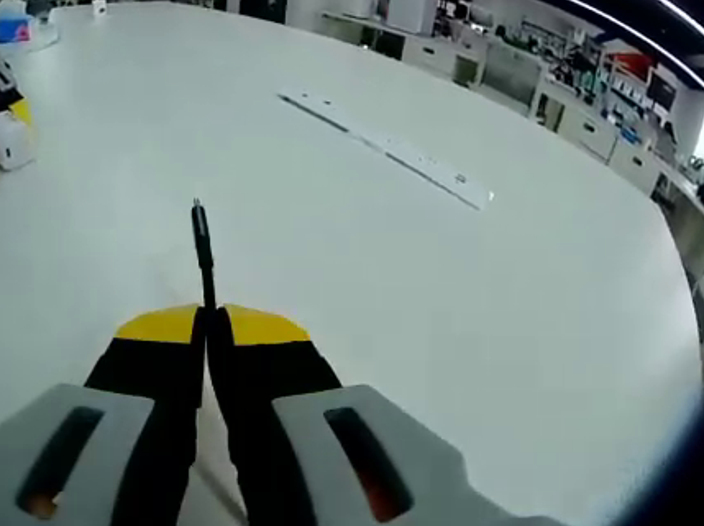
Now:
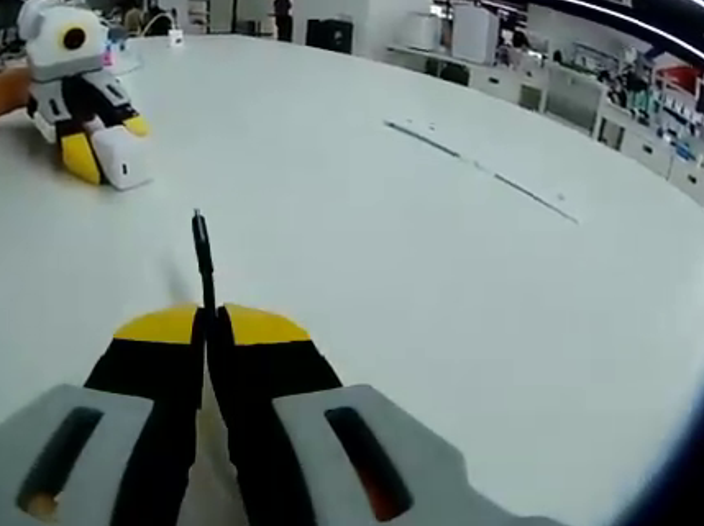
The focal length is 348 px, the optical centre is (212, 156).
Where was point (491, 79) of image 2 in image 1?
[426, 49]
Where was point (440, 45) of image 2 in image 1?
[376, 13]
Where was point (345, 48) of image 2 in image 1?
[279, 15]
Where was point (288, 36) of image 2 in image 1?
[222, 3]
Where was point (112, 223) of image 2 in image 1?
out of view
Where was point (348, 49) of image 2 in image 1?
[282, 17]
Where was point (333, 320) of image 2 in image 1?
[157, 298]
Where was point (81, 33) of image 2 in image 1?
out of view
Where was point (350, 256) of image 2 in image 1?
[191, 237]
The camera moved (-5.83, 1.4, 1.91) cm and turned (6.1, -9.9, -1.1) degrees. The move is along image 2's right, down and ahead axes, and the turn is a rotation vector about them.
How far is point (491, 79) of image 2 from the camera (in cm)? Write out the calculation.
Match in image 1: (426, 49)
Lens distortion: too large to triangulate
Depth ≈ 163.5 cm
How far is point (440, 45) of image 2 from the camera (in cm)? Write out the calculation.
Match in image 1: (376, 13)
Lens distortion: too large to triangulate
Depth ≈ 223.6 cm
